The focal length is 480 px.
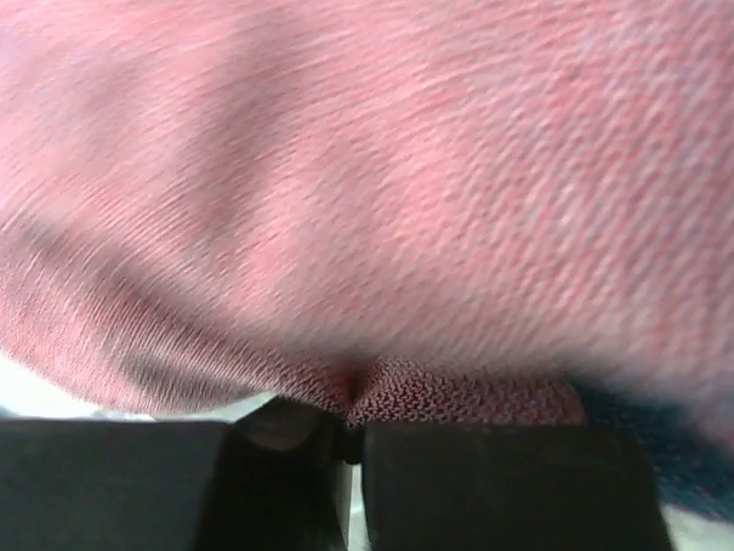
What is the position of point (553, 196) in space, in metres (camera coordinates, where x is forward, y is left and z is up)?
(0.071, -0.028, 0.012)

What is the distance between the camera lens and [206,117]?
0.097 meters

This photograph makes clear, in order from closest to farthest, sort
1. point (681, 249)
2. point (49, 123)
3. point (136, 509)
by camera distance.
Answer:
point (136, 509)
point (681, 249)
point (49, 123)

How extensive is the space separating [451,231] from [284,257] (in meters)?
0.032

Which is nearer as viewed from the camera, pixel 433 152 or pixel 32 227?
pixel 433 152

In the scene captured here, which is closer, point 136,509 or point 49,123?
point 136,509

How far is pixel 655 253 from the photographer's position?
67 millimetres

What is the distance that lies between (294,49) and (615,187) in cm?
6.4

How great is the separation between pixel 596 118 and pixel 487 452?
0.187 feet

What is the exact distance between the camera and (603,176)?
69 mm

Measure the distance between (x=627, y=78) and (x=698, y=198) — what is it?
20 millimetres

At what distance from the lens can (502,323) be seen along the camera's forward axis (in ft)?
0.246

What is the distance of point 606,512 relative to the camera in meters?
0.029

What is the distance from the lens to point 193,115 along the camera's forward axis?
0.098 m

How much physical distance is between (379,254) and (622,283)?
0.124 ft

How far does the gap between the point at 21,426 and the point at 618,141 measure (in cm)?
7.6

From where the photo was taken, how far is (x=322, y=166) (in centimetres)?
8.7

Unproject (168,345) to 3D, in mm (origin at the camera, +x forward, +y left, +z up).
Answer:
(104, 43, -15)

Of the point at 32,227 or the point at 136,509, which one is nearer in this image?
the point at 136,509

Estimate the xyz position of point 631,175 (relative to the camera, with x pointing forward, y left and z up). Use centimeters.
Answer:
(6.7, -3.8, 1.4)

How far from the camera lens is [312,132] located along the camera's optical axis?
0.089 metres

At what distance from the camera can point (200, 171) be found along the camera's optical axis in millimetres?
97

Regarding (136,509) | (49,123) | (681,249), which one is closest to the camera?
(136,509)
